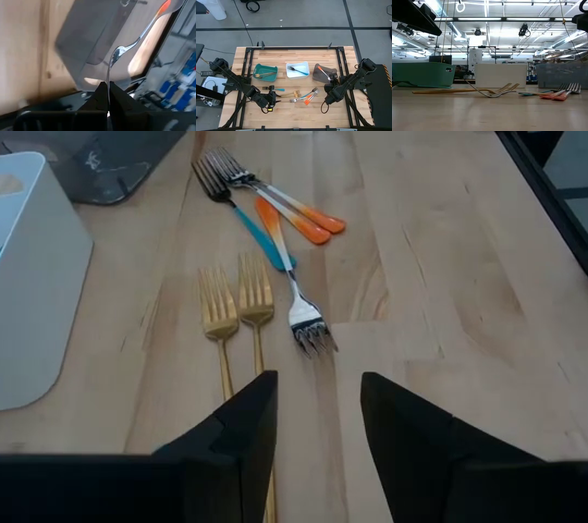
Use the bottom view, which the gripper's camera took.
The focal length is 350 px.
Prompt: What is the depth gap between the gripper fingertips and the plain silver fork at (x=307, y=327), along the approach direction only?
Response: 0.148 m

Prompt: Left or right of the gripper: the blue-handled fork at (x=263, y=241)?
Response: left

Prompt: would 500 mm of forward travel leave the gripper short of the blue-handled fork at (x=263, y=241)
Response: no

